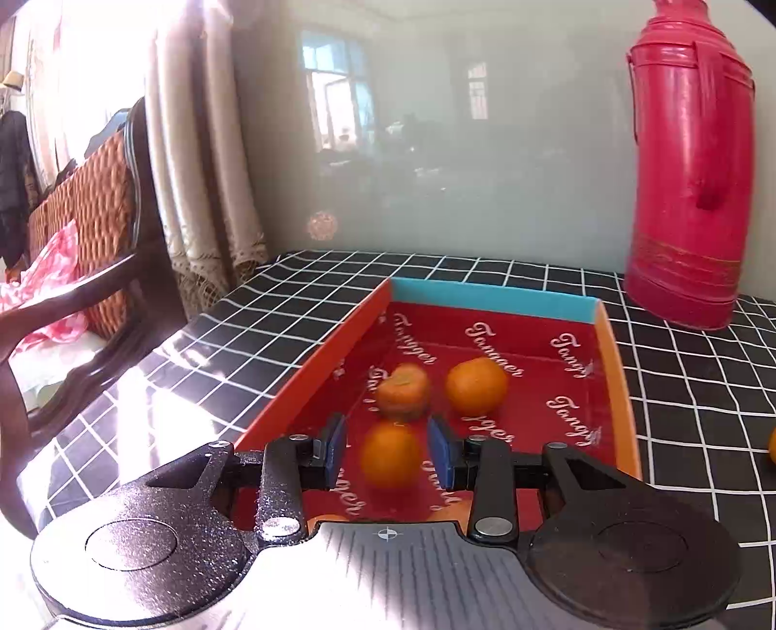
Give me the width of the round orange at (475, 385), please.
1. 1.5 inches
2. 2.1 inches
1. 1.5 inches
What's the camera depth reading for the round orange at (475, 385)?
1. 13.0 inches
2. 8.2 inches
2. 8.2 inches
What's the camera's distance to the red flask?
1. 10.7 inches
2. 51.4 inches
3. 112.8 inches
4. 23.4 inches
1. 10.7 inches
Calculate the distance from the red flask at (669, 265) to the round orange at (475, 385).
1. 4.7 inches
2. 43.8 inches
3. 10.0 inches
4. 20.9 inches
3. 10.0 inches
